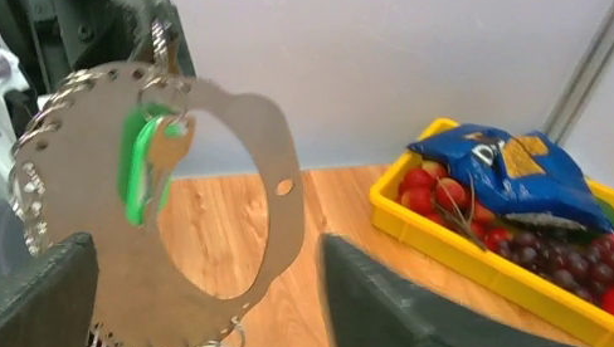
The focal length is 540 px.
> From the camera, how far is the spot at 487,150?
The z-distance from the camera to the spot at 487,150 is 76.9 centimeters.
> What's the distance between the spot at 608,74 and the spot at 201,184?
Measured point to point, the spot at 608,74 and the spot at 201,184 are 65.5 centimeters apart.
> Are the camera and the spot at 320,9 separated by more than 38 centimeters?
Yes
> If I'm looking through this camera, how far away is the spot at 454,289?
The z-distance from the camera to the spot at 454,289 is 72.4 centimeters.
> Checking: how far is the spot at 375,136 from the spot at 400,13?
The vector from the spot at 375,136 to the spot at 400,13 has a length of 21.2 centimeters.
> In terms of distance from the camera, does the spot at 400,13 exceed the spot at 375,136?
No
